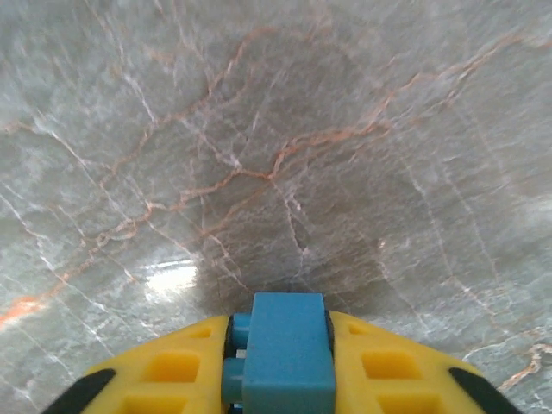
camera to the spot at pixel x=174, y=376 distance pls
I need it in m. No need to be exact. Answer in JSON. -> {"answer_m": 0.07}
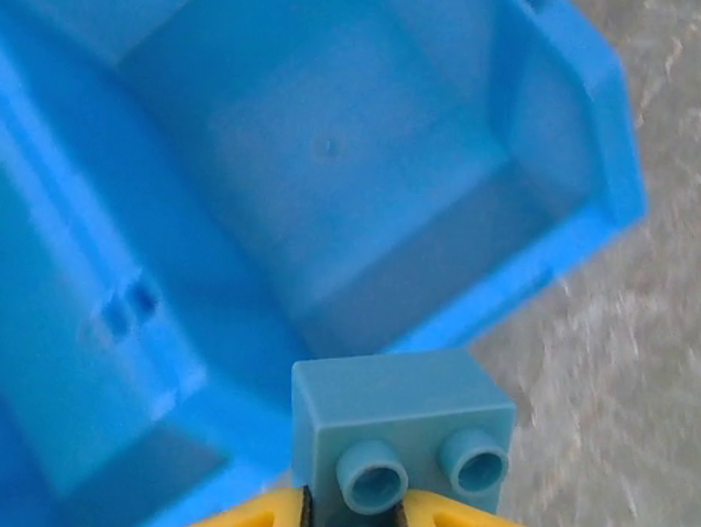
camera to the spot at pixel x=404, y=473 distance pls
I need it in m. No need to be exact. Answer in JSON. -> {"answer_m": 0.08}
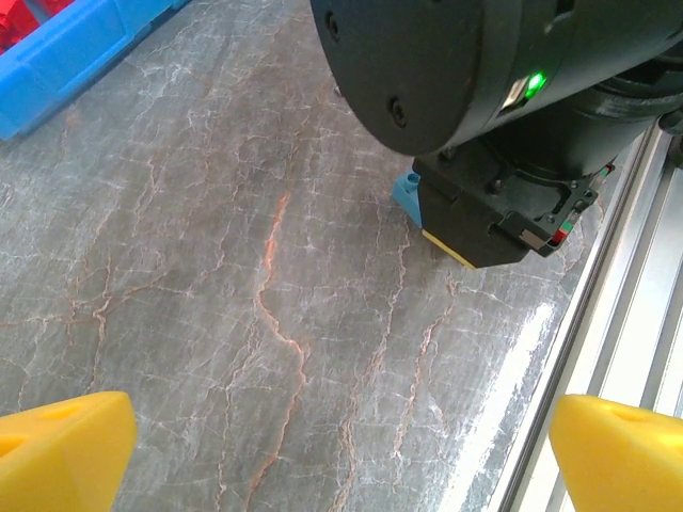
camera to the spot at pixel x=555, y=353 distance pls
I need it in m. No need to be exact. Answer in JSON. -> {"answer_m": 0.25}
